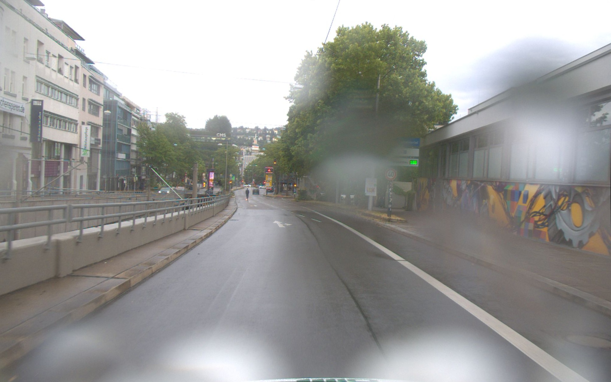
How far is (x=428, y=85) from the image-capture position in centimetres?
3950

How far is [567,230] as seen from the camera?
1638 centimetres

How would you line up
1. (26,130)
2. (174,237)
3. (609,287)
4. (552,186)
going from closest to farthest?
(609,287)
(174,237)
(552,186)
(26,130)

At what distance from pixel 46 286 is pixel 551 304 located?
23.3 ft

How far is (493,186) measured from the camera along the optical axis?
24595 millimetres

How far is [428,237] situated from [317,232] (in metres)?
4.39

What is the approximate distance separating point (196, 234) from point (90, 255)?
7.41m

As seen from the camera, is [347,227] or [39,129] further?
[39,129]

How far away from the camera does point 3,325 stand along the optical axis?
500cm

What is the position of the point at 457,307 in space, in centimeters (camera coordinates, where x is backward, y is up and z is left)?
(-704, -155, -201)

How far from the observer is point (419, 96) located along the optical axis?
33.8 meters

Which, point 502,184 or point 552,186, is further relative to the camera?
point 502,184

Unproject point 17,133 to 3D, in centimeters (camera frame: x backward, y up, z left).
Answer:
(-4687, 470, 2675)

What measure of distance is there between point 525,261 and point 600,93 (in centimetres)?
673

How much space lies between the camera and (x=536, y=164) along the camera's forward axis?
19905mm

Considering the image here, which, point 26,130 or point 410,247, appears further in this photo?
point 26,130

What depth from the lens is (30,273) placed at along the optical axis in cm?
666

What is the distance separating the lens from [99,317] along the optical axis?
627cm

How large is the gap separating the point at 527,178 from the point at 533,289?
13391mm

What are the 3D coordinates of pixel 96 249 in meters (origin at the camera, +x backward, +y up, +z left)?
(-9.07, -1.03, 3.78)

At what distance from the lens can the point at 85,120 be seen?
6980 cm

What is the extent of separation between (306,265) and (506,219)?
1444 cm

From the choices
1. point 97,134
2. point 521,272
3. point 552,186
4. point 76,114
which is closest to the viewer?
point 521,272
